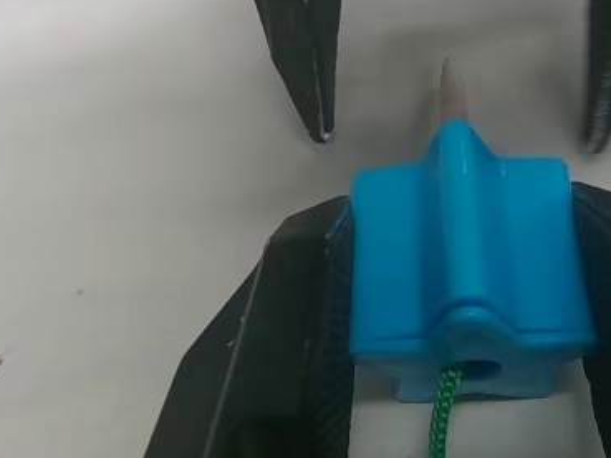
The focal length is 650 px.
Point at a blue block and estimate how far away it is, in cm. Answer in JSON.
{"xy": [469, 262], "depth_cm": 7.6}
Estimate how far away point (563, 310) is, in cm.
7.9
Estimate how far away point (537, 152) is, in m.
0.119
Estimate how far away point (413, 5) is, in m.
0.140
